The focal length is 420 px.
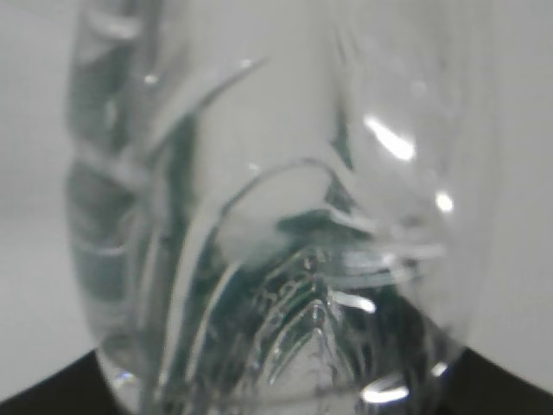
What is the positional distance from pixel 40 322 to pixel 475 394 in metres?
0.343

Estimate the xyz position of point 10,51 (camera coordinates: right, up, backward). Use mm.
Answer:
(-179, 94, -286)

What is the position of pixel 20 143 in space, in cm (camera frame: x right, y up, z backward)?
(-18.7, 3.5, -30.9)

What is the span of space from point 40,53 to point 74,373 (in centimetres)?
29.8

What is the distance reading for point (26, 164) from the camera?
317 mm

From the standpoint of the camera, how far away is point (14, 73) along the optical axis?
29.2cm

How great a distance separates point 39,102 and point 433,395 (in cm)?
33.0

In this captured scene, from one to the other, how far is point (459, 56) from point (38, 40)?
12.79 inches

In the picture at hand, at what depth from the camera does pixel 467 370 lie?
0.069 meters

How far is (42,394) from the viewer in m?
0.063

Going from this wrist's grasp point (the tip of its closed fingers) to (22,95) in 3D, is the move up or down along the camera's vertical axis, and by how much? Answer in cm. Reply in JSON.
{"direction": "up", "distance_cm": 9.3}

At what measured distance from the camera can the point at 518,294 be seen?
0.334 metres

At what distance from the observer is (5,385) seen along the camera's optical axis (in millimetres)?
316

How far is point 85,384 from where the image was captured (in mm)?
66

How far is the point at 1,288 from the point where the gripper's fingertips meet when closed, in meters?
0.295

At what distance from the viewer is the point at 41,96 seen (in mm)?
311

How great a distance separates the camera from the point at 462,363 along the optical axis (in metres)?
0.072

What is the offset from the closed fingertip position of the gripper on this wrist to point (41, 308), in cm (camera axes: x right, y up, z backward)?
(-18.0, -6.3, -20.6)

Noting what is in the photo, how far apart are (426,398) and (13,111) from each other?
1.068 feet

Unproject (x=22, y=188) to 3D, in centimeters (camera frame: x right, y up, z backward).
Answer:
(-19.1, 0.2, -31.9)

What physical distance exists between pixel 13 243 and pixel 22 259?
14mm
